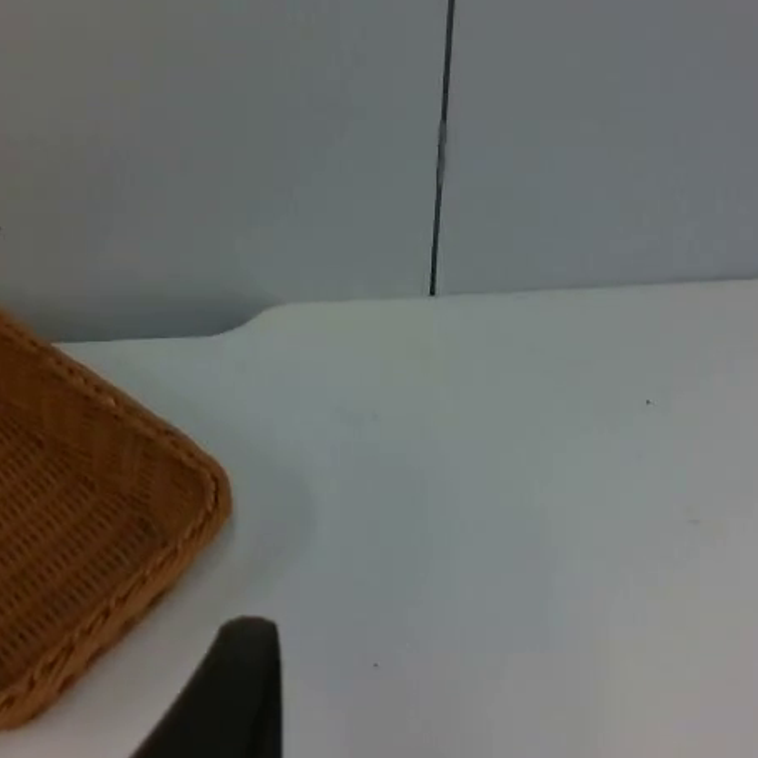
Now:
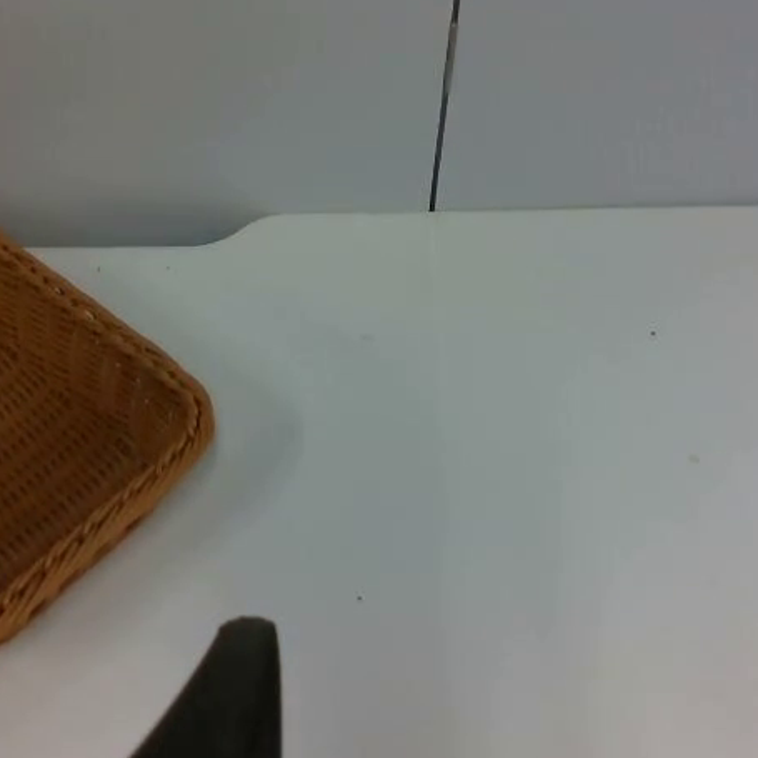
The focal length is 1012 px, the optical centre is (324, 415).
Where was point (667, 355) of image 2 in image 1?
[662, 422]
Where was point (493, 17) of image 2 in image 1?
[480, 116]
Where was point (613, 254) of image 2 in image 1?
[607, 328]
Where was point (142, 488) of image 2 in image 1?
[164, 563]
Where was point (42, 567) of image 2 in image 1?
[70, 641]
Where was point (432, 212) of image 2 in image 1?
[433, 296]
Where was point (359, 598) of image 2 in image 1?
[374, 665]
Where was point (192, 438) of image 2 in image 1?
[210, 514]
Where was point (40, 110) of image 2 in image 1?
[63, 216]
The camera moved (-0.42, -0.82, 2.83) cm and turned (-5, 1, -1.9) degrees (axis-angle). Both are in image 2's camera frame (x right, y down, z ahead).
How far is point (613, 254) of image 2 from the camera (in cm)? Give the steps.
Same point in image 1: (607, 328)
Lens distortion: small
Without the rotation = (607, 328) rotated by (5, -1, 1.9) degrees = (595, 248)
Disparity in x = 595 - 613 = -18 px
Pixels from centre = 595 - 324 = 271 px
Depth = (focal length * move right - pixels from centre * move ahead) / disparity = (1012 * (-0.42) - 271 * 2.83) / (-18) = (-425.04 - 766.93) / (-18) = -1191.97 / (-18) = 66.2 cm
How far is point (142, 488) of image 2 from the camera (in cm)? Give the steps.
Same point in image 1: (164, 563)
Lens distortion: small
Without the rotation = (164, 563) rotated by (5, -1, 1.9) degrees = (144, 468)
Disparity in y = 468 - 488 = -20 px
Pixels from centre = 468 - 415 = 53 px
Depth = (focal length * move down - pixels from centre * move ahead) / disparity = (1012 * (-0.82) - 53 * 2.83) / (-20) = (-829.84 - 149.99) / (-20) = -979.83 / (-20) = 49.0 cm
